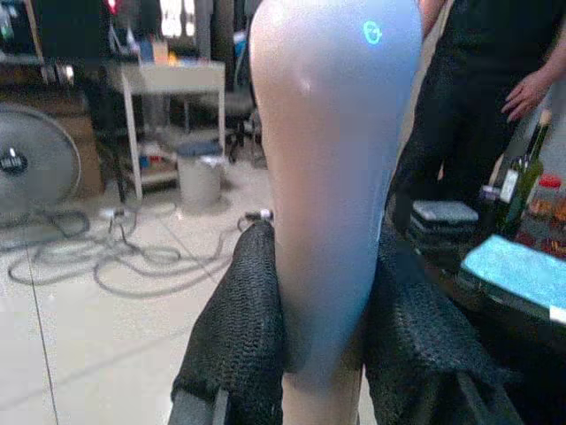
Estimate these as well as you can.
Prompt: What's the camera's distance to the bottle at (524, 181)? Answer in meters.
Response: 0.876

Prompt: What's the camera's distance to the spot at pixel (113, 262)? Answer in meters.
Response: 1.277

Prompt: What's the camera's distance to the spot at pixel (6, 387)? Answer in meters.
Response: 0.845

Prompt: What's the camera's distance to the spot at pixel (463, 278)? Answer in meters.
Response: 0.708

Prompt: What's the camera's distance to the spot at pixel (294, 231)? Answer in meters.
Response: 0.062

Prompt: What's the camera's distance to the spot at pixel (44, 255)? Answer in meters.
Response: 1.287

